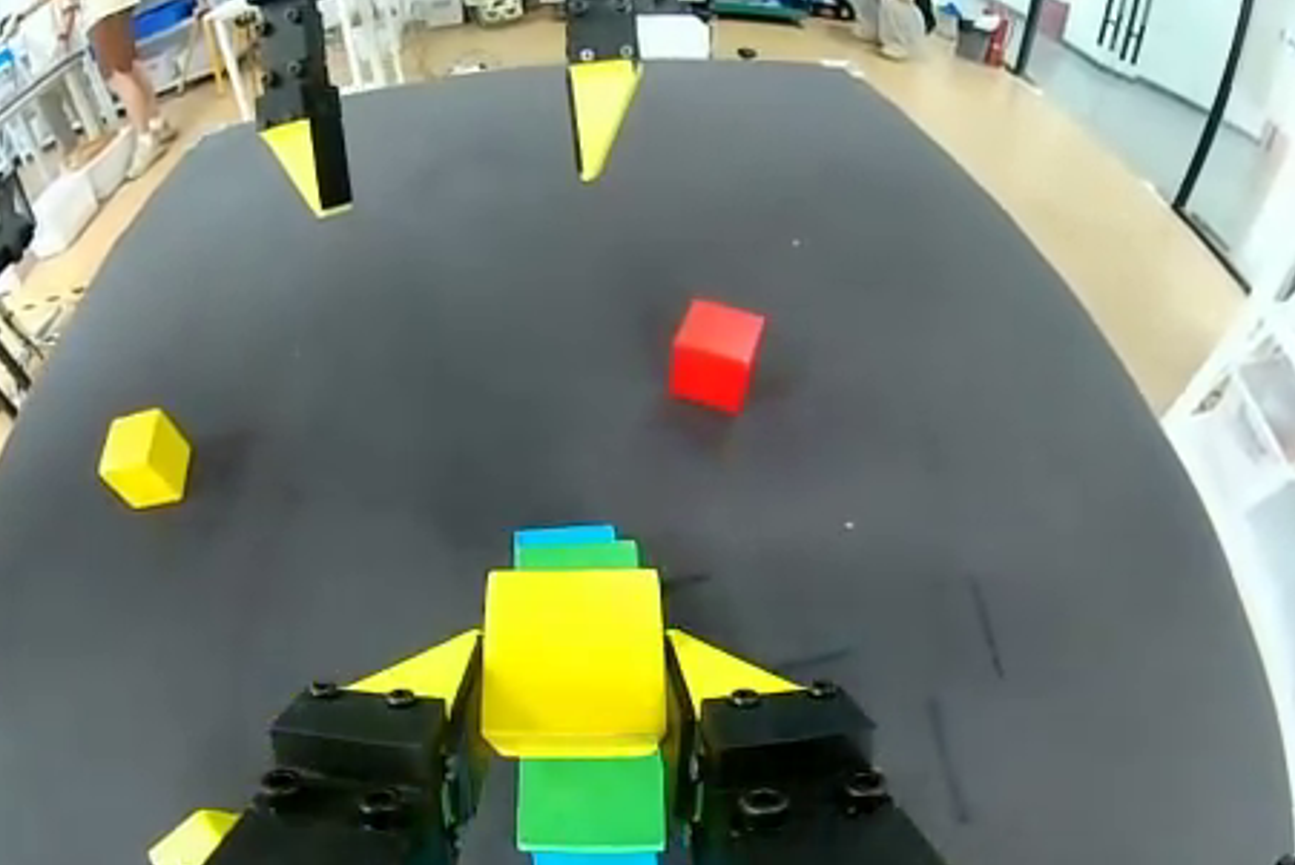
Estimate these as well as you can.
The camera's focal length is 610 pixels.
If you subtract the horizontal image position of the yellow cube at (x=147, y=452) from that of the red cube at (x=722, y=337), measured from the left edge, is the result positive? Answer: yes
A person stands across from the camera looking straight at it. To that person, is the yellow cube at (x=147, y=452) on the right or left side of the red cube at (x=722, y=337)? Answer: right
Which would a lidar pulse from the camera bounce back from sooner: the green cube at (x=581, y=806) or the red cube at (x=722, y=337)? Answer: the green cube
